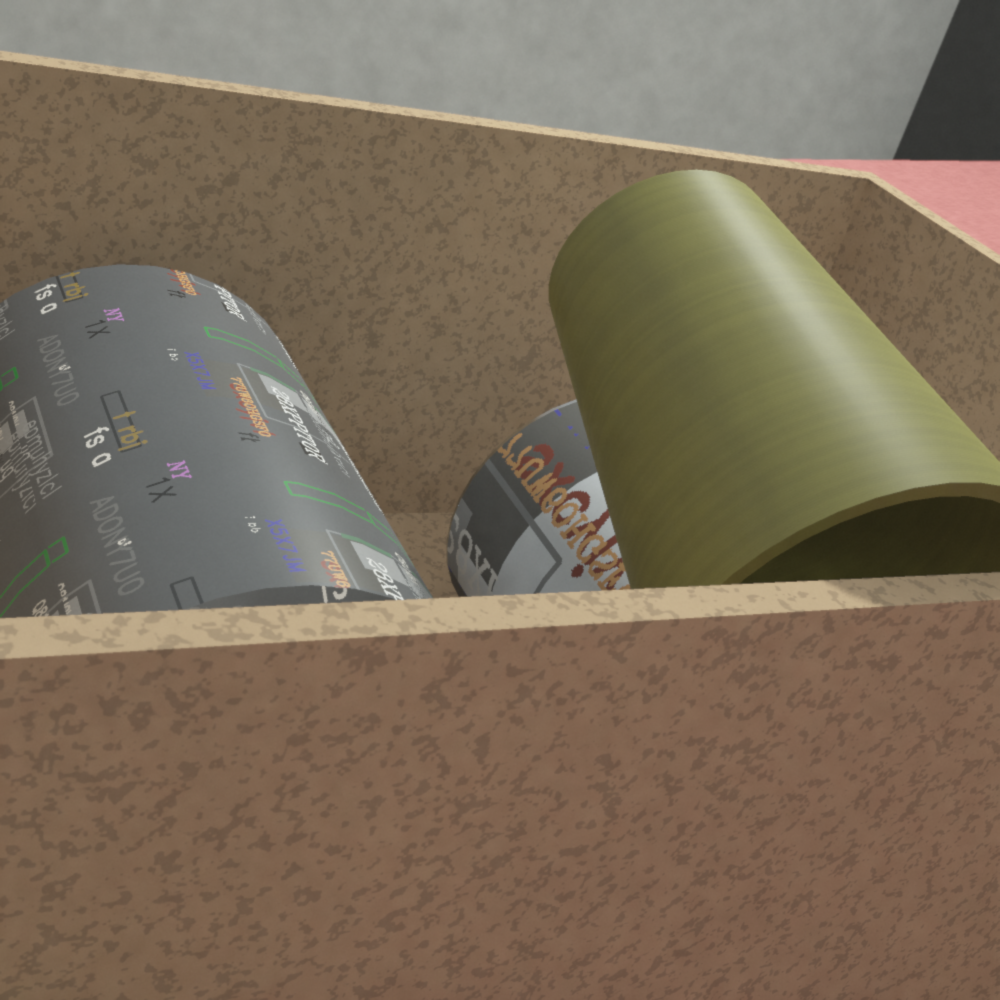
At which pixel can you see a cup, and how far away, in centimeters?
[755,404], 21.5 centimeters

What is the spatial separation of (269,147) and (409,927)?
0.200 meters

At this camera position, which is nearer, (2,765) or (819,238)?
(2,765)

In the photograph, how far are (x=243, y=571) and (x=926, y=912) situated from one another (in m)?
0.139

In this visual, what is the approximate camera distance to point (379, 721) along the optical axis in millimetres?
163

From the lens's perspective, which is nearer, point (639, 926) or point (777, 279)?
point (639, 926)

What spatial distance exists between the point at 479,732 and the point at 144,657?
4.6cm

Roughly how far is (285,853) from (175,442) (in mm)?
94

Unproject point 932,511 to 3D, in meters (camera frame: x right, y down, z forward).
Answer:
(0.078, 0.002, 0.248)

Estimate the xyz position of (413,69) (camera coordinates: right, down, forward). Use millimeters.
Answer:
(-177, -881, 2818)

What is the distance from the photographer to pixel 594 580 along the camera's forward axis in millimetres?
290

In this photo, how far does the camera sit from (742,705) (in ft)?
0.627

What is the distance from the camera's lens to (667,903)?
213mm

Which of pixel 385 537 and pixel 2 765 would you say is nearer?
pixel 2 765

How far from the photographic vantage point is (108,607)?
211 mm

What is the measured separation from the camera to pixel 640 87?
291.9 centimetres

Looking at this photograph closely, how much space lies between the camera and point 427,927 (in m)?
0.191

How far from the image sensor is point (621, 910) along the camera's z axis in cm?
20.9
